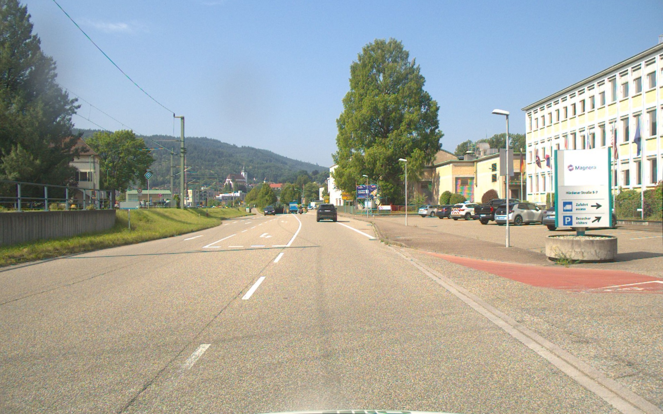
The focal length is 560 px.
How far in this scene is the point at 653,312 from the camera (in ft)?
25.7

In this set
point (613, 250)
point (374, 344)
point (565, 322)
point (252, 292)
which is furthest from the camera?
point (613, 250)

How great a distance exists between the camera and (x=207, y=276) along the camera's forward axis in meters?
12.2

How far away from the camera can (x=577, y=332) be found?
681 centimetres

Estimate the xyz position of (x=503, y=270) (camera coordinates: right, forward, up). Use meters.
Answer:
(3.90, 13.03, -1.50)

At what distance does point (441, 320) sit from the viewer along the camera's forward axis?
25.1 ft

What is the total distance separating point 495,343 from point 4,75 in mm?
64673

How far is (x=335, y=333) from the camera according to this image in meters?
6.82

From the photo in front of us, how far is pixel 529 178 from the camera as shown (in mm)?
62551

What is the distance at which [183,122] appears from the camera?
63.0 m

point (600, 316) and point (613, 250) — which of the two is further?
point (613, 250)

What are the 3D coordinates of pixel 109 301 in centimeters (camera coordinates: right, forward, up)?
(-362, 887, -149)

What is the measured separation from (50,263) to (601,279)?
13.9 metres

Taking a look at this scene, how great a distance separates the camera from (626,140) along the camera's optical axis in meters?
43.8

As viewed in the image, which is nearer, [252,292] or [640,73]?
[252,292]

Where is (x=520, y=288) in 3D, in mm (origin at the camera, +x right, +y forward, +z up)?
(3404, 10320, -1495)

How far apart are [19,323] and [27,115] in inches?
2375

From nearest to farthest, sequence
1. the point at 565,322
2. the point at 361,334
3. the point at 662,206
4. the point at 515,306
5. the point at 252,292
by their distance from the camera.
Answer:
the point at 361,334 → the point at 565,322 → the point at 515,306 → the point at 252,292 → the point at 662,206

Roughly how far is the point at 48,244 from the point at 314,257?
952cm

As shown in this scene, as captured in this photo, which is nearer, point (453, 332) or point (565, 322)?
point (453, 332)

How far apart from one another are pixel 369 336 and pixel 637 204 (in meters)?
37.4

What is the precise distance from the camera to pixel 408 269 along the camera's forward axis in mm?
13442

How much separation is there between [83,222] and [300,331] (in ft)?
70.7
